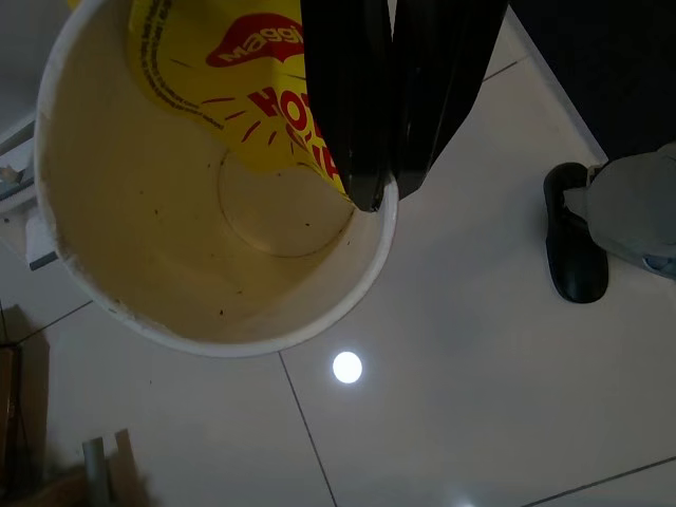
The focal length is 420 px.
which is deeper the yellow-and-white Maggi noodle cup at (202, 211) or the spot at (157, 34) The yellow-and-white Maggi noodle cup at (202, 211)
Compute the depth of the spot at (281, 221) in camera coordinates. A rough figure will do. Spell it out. Seven inches
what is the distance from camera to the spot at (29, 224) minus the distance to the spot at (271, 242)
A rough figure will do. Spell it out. Twenty-two inches
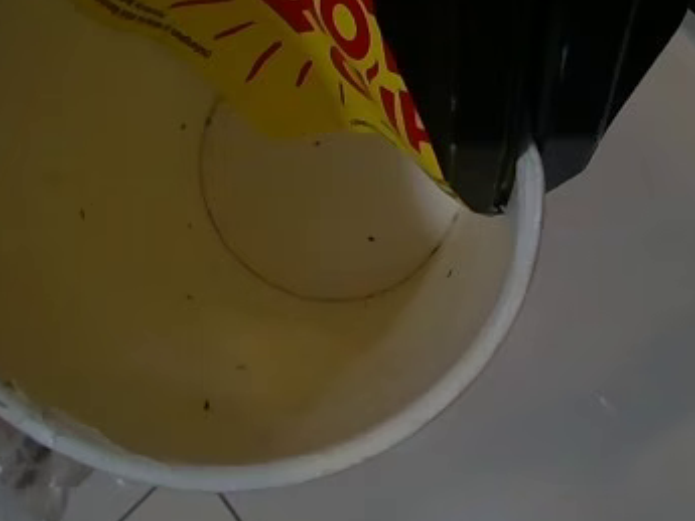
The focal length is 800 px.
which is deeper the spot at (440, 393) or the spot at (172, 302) The spot at (172, 302)
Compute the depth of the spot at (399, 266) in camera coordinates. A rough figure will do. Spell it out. Seven inches
